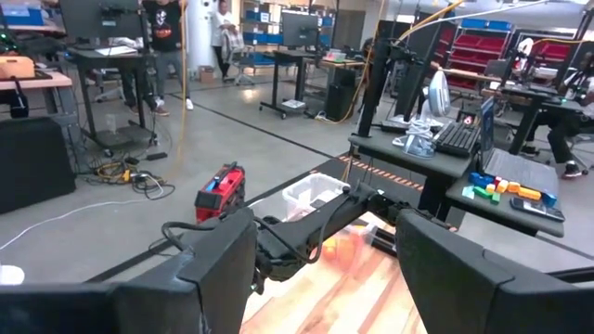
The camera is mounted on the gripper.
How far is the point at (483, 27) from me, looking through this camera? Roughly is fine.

approx. 481 cm

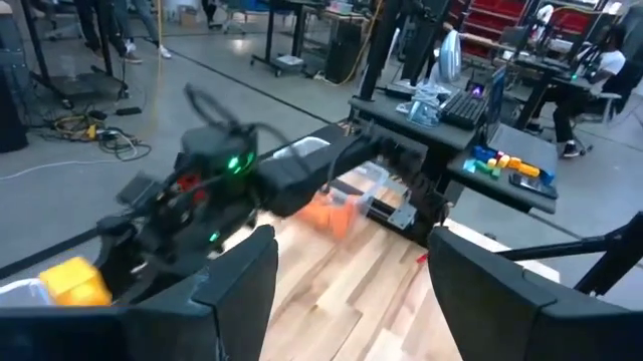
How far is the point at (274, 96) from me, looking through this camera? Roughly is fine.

approx. 384 cm

